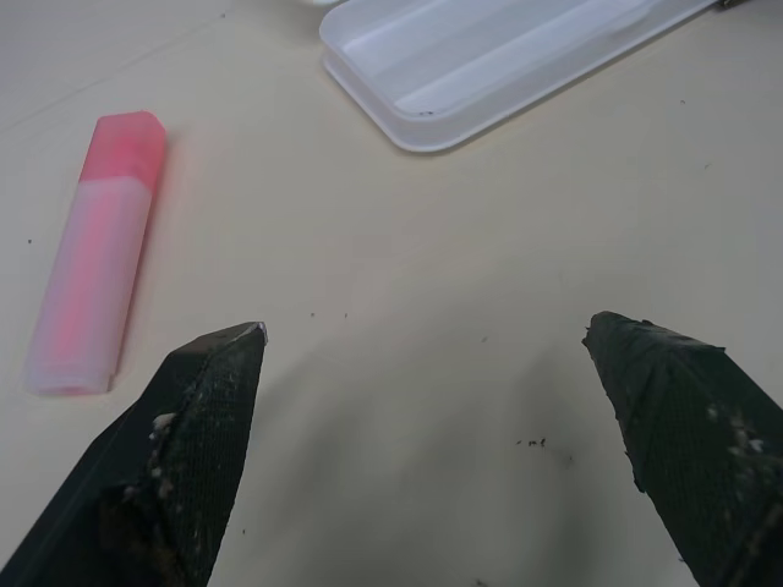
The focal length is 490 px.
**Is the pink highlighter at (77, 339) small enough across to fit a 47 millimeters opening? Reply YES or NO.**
YES

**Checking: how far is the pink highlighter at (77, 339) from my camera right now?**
0.153 meters

